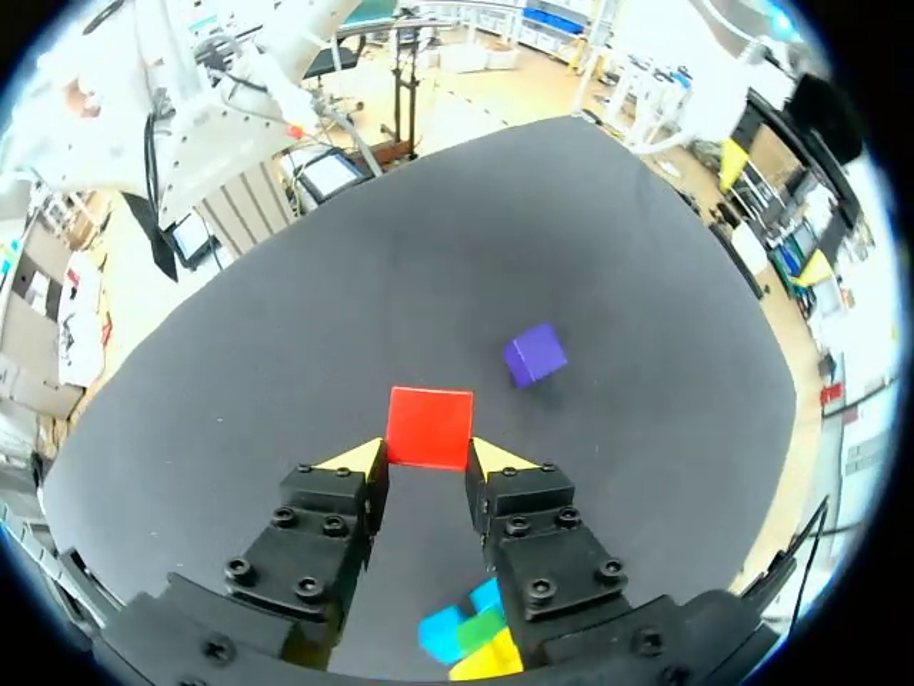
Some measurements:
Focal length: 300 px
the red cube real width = 3.3 centimetres
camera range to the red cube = 11.4 centimetres
